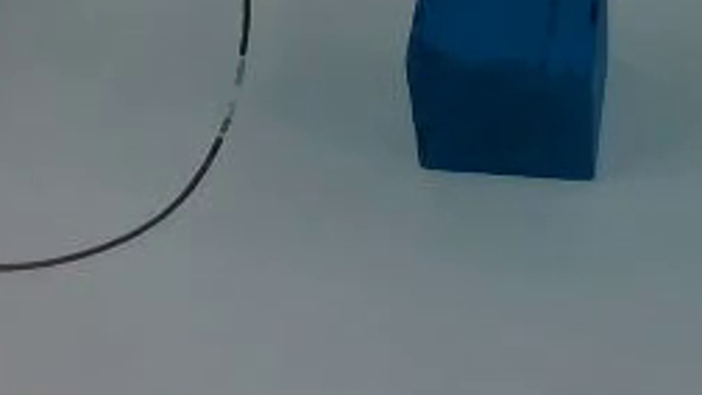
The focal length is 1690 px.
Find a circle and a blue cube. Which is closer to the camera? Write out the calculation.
Circle: at (1, 68), depth ≈ 50.0 cm
Blue cube: at (513, 51), depth ≈ 42.9 cm
Depths: 42.9 < 50.0
Closer to the camera: blue cube
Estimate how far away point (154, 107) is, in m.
0.488
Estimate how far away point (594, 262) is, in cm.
44.9
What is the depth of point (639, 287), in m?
0.444
